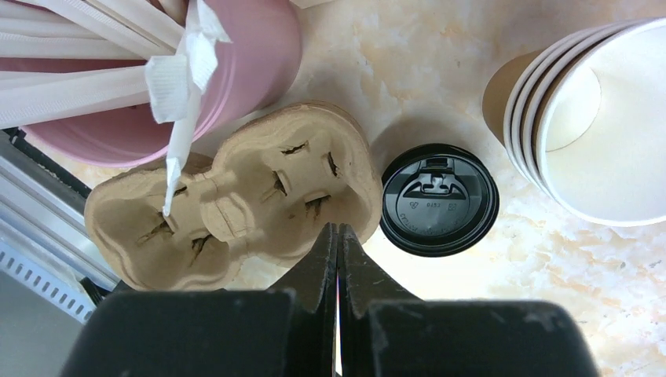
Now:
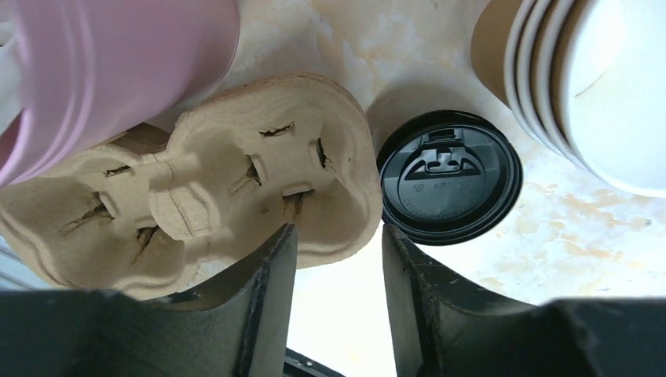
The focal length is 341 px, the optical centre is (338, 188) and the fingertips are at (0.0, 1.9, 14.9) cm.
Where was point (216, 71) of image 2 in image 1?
[276, 94]
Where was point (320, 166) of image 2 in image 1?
[332, 174]
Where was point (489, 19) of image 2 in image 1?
[500, 80]
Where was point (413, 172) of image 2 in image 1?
[410, 191]
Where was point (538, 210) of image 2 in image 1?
[528, 242]
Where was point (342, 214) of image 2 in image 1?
[352, 213]
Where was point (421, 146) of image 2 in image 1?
[419, 170]
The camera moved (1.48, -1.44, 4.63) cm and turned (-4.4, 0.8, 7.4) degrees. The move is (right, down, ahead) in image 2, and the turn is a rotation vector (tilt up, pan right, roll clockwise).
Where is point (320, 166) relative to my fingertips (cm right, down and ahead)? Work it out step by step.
Match in image 1: (332, 174)
Lens distortion: small
With the camera's turn undone = (332, 174) rotated by (4.4, -0.8, -7.4) degrees = (324, 149)
Disparity in y = 149 - 166 = -17 px
Pixels from centre = 149 - 188 = -39 px
Depth = (focal length · move down - pixels from centre · move ahead) / disparity = (341 · (-1.44) - (-39) · 4.63) / (-17) = (-491.04 - (-180.57)) / (-17) = -310.47 / (-17) = 18.3 cm
Right of the camera = (x - centre x) · depth / focal length = (320 - 338) · 18.3 / 341 = -1.0 cm
Down from the camera = (y - centre y) · depth / focal length = (166 - 188) · 18.3 / 341 = -1.2 cm
From the fingertips = (right, down, depth) - fingertips = (-1.0, -1.2, 18.3) - (0.0, 1.9, 14.9) = (-1.0, -3.1, 3.4) cm
Is that point where the fingertips would close? no
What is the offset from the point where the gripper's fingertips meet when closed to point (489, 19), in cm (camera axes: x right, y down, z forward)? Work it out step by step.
Match in image 1: (500, 80)
Lens distortion: small, but the parallax is too slight for a reliable depth
Estimated depth ≈ 17.6 cm
Right of the camera ≈ 7.9 cm
Down from the camera ≈ -8.9 cm
From the fingertips = (right, down, depth) - fingertips = (7.9, -8.9, 17.6) - (0.0, 1.9, 14.9) = (7.9, -10.8, 2.7) cm
Is that point where the fingertips would close? no
